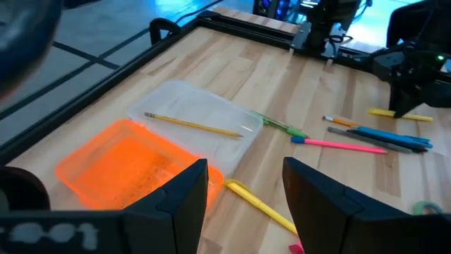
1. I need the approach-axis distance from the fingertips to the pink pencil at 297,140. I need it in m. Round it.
Moving straight along its axis, the tool tip reaches the level of the pink pencil at 297,140 after 0.29 m.
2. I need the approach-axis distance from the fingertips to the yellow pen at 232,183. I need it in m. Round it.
Moving straight along its axis, the tool tip reaches the level of the yellow pen at 232,183 after 0.20 m.
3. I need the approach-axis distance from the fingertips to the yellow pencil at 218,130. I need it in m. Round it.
Moving straight along its axis, the tool tip reaches the level of the yellow pencil at 218,130 after 0.30 m.
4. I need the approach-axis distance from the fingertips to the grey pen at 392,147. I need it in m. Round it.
Moving straight along its axis, the tool tip reaches the level of the grey pen at 392,147 after 0.30 m.
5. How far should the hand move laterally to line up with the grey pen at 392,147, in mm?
Relative to the jaws, the side-to-side position of the grey pen at 392,147 is 303 mm right.
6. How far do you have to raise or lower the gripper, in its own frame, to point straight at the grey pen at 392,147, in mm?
The up/down offset of the grey pen at 392,147 from the tool axis, in the gripper's frame, is 123 mm down.
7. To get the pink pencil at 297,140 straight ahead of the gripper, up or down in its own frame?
In the gripper's frame, the vertical direction toward the pink pencil at 297,140 is down.
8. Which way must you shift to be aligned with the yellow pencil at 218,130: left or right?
The yellow pencil at 218,130 is positioned to the gripper's left.
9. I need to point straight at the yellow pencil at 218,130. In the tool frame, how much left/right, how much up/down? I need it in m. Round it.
To line the gripper up with the yellow pencil at 218,130 in its own frame, it should move 0.03 m left and 0.09 m down.
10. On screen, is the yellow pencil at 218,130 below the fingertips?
No.
